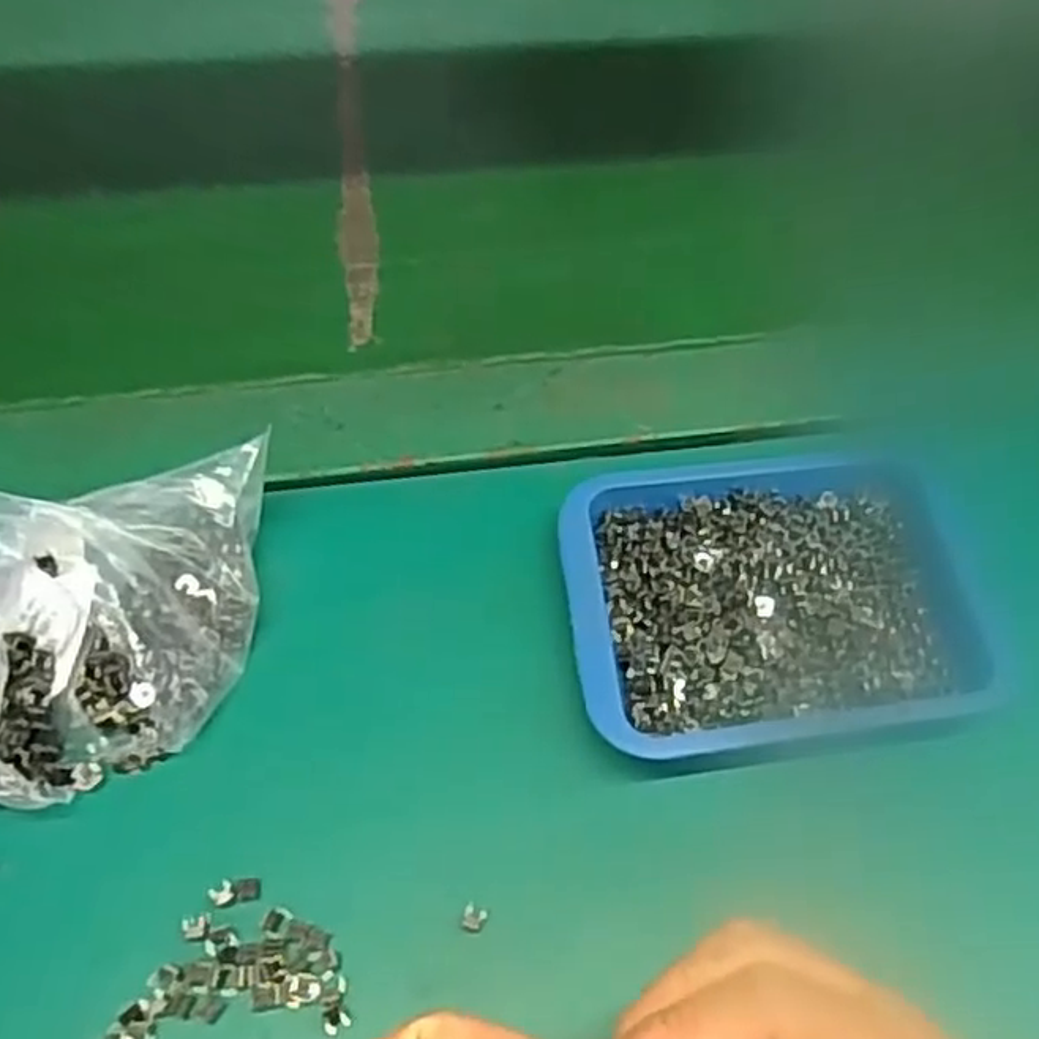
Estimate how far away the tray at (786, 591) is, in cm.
38.3
